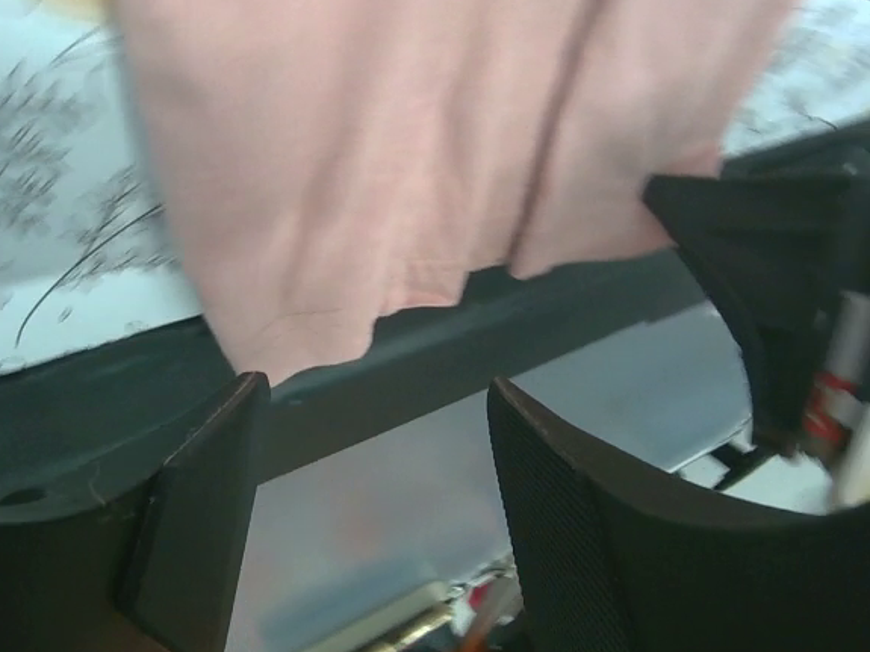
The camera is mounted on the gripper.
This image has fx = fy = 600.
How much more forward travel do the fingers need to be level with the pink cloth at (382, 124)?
7.5 centimetres.
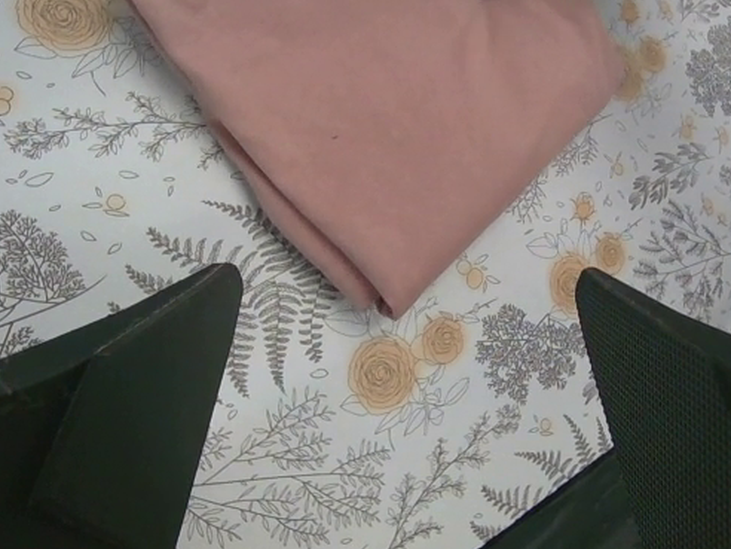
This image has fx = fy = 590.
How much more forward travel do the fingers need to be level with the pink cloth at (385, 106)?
15.9 centimetres.
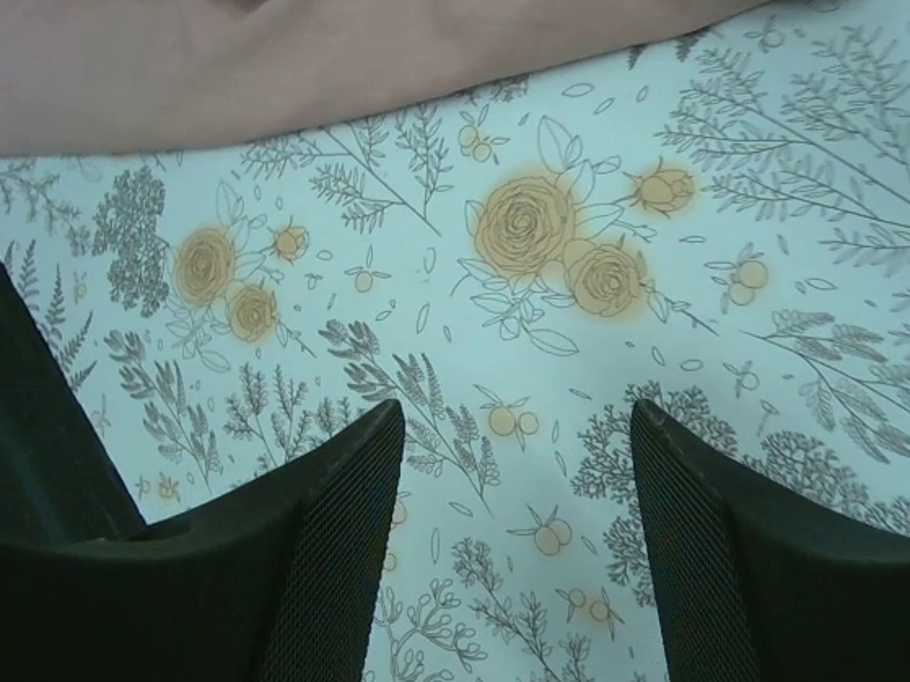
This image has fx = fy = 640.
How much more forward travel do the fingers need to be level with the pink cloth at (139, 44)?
26.5 centimetres.
